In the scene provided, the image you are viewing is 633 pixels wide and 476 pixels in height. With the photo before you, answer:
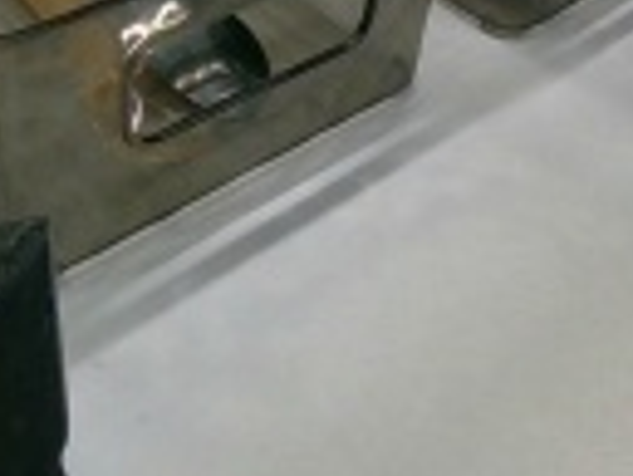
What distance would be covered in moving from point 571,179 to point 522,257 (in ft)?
0.130

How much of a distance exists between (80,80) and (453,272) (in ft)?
0.362

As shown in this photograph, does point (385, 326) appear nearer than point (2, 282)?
No

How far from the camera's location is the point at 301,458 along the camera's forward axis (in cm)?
23.8

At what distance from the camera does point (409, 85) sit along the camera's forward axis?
33.6 cm

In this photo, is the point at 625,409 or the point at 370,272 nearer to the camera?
the point at 625,409

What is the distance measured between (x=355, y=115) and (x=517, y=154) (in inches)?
2.00

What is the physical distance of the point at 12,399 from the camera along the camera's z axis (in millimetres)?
87

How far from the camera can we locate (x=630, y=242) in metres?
0.298

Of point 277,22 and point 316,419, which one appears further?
point 277,22

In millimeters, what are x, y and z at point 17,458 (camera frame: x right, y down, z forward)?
(-24, 18, 88)

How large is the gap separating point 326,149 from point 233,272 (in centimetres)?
5.7

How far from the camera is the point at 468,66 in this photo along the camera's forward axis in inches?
13.78

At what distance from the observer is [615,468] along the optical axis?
244 millimetres

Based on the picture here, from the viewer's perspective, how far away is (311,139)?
0.314 meters

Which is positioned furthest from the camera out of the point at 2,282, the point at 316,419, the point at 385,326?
the point at 385,326

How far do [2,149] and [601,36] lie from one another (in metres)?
0.225

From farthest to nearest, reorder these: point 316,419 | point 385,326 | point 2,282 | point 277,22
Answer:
point 277,22
point 385,326
point 316,419
point 2,282

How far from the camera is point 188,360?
255 mm

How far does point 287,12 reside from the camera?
0.353 meters

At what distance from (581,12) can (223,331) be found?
199 millimetres

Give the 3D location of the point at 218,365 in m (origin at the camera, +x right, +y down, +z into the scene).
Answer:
(-0.023, 0.030, 0.254)

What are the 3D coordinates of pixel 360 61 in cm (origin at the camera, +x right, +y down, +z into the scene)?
(1.3, -5.1, 30.7)
